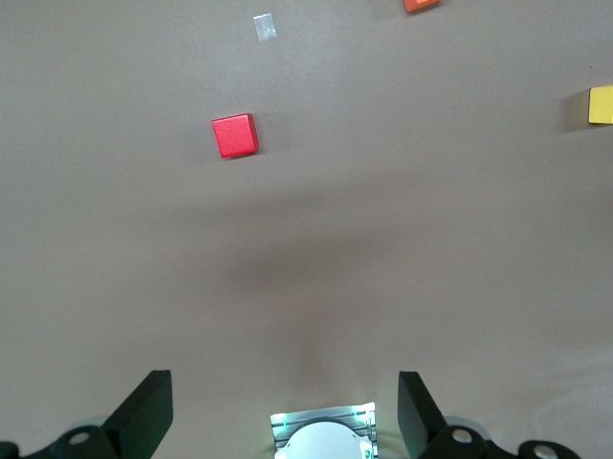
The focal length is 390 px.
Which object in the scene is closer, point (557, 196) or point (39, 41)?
point (39, 41)

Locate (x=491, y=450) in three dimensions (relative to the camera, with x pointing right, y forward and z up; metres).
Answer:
(0.049, 0.100, -0.059)

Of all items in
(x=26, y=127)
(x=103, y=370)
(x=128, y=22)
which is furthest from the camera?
(x=103, y=370)

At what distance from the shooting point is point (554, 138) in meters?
0.574

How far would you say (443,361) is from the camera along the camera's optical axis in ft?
2.260

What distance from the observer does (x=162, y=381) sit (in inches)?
5.50

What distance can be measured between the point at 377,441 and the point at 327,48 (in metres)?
0.706

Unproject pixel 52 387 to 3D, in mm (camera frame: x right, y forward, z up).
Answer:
(-444, 666, -276)

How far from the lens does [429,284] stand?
63.9 centimetres

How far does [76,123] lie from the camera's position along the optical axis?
53.7 centimetres

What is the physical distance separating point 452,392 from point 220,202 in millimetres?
548

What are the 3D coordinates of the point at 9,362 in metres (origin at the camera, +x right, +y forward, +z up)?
(-0.502, 0.646, -0.225)

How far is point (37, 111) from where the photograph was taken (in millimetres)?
529

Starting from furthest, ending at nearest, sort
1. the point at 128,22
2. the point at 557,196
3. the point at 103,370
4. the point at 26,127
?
the point at 103,370 > the point at 557,196 > the point at 26,127 > the point at 128,22

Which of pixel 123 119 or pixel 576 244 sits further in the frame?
pixel 576 244

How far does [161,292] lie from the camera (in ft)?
2.038

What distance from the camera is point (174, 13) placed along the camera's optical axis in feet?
1.643

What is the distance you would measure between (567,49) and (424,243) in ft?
1.112

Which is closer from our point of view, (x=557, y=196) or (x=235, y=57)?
(x=235, y=57)

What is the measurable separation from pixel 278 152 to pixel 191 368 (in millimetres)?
403

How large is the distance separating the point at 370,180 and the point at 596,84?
13.95 inches

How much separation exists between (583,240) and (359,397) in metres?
0.472

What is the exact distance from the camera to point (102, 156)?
551mm
